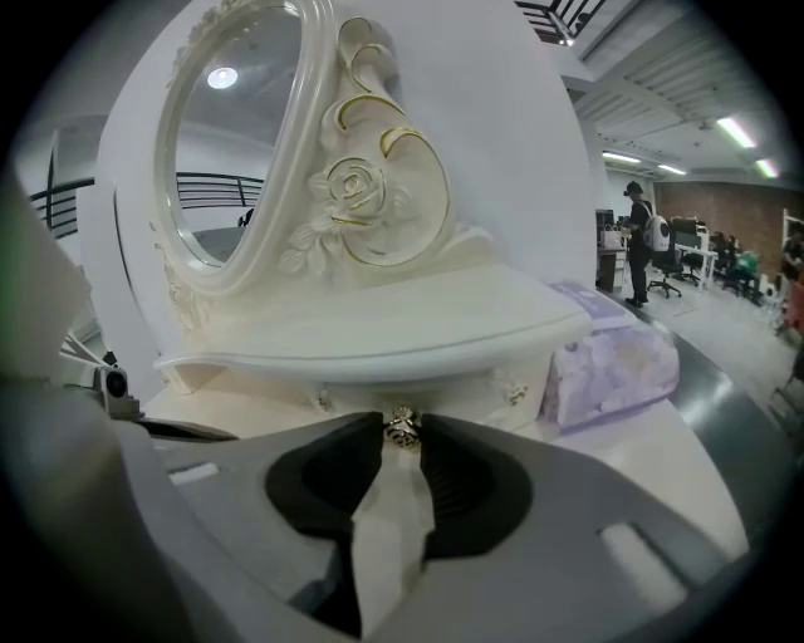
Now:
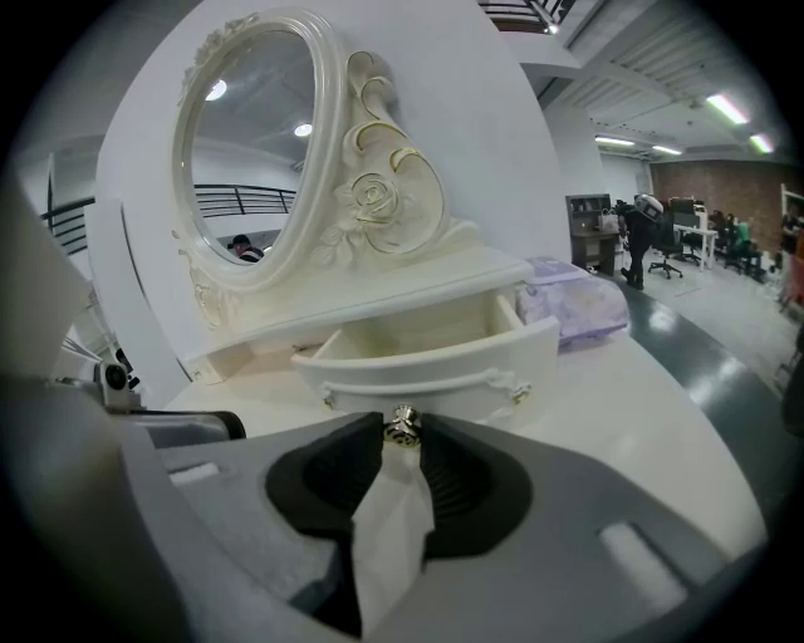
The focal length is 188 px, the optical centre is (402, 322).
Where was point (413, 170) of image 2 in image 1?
[411, 156]
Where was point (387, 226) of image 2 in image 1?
[371, 229]
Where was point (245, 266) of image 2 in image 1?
[215, 268]
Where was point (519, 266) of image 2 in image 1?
[573, 318]
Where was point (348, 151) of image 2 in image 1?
[328, 130]
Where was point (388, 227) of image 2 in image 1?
[372, 230]
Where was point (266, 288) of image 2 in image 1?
[233, 295]
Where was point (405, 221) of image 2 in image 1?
[395, 223]
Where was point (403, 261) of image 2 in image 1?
[390, 276]
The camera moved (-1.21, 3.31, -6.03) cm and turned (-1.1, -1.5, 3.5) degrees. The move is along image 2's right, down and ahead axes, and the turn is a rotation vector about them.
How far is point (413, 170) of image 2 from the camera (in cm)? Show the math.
In image 1: (411, 156)
Lens distortion: too large to triangulate
Estimated depth ≈ 19.7 cm
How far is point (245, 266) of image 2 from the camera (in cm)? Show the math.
In image 1: (215, 268)
Lens distortion: too large to triangulate
Estimated depth ≈ 31.4 cm
